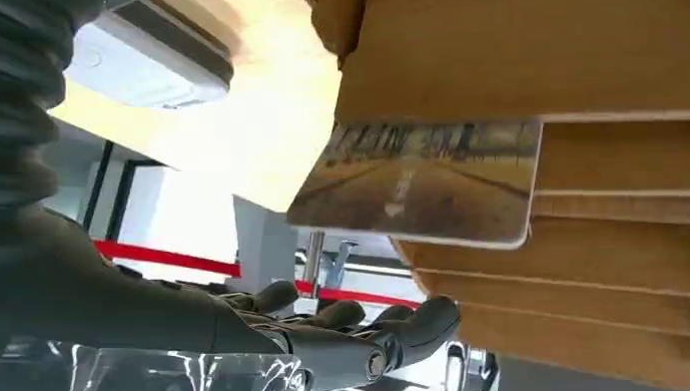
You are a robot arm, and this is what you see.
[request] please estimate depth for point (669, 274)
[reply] The camera is 14.0 cm from point (669, 274).
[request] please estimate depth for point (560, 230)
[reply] The camera is 16.1 cm from point (560, 230).
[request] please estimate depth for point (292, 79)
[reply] The camera is 28.6 cm from point (292, 79).
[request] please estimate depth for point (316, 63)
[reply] The camera is 26.3 cm from point (316, 63).
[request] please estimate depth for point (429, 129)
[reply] The camera is 11.4 cm from point (429, 129).
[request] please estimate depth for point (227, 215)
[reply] The camera is 391.3 cm from point (227, 215).
